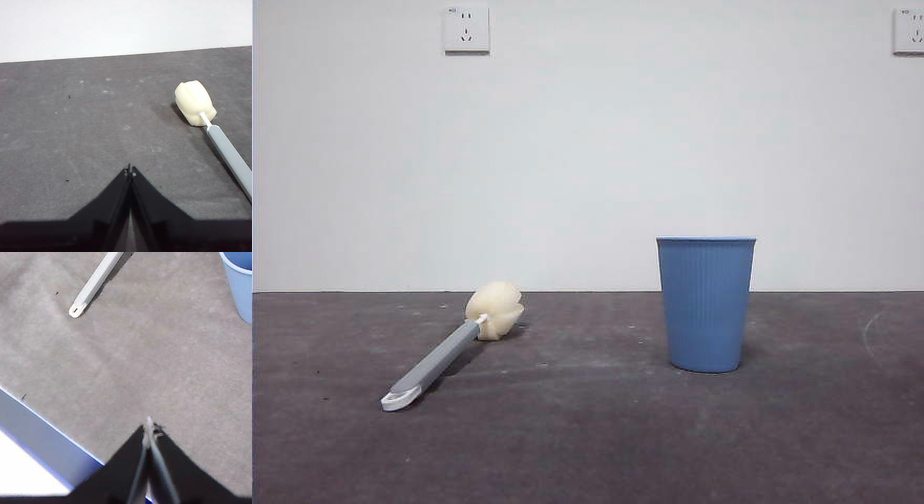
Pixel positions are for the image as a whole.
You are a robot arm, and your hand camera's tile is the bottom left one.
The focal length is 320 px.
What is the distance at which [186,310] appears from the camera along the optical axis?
0.396 metres

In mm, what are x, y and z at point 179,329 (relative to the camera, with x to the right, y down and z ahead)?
(65, -59, 390)

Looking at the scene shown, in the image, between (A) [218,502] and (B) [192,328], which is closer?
(A) [218,502]

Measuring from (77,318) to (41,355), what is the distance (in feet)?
0.229

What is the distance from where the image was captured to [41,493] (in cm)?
37.6

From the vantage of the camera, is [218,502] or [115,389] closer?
[218,502]

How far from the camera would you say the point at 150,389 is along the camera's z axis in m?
0.374

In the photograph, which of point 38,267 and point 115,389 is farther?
point 38,267

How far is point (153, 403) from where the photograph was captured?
367 mm

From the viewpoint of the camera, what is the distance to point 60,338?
44.5cm

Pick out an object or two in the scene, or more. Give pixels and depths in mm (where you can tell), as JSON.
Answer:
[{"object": "cup brush", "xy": [112, 261], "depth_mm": 448}, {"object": "blue strip", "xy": [15, 418]}]

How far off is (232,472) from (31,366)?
28.4cm

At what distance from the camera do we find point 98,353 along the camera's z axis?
0.416m

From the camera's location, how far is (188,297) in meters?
0.402

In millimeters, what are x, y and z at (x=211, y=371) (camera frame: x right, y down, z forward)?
(96, -8, 357)

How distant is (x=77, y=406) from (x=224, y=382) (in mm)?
176

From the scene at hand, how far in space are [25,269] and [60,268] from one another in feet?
0.206

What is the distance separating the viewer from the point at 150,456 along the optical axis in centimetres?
11.3
